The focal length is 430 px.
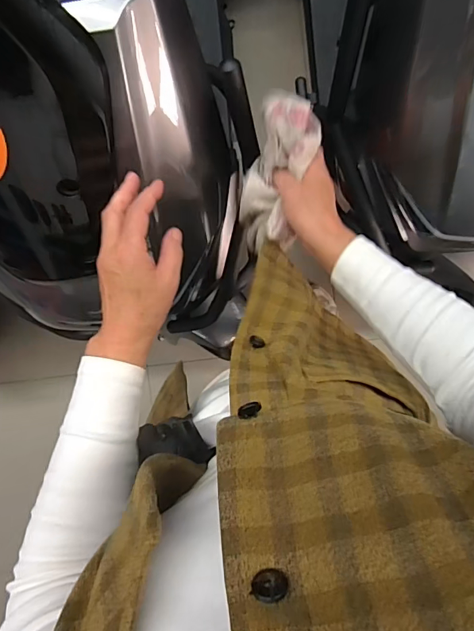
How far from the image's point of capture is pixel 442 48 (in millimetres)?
421

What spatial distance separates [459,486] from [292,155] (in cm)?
35.9

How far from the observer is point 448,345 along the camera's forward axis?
1.174ft

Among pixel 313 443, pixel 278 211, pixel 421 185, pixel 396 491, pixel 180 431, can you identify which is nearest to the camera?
pixel 396 491

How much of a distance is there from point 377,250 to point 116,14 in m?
0.320

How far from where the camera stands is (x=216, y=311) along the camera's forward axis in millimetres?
705

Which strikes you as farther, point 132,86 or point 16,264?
point 16,264

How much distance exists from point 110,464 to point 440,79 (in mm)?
502

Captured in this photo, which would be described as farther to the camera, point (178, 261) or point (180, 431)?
point (178, 261)

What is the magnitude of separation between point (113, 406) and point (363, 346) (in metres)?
0.313

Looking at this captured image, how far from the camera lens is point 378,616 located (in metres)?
0.168

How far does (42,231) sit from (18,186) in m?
0.063

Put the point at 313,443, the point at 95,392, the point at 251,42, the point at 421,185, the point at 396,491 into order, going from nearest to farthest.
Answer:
1. the point at 396,491
2. the point at 313,443
3. the point at 95,392
4. the point at 421,185
5. the point at 251,42

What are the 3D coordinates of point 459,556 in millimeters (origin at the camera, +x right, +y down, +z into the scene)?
(88, 94, 168)

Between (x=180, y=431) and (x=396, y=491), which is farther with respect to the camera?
(x=180, y=431)

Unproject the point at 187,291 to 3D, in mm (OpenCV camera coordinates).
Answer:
(-75, -37, 645)

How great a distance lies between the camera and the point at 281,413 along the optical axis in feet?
0.881

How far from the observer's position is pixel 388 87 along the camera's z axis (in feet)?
1.695

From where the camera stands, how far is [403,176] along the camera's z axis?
1.789ft

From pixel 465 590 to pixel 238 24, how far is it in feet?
5.148

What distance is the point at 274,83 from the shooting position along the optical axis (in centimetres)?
144.6

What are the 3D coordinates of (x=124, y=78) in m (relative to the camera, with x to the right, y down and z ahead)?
(-0.106, -0.224, 0.396)

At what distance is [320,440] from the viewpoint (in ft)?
0.787
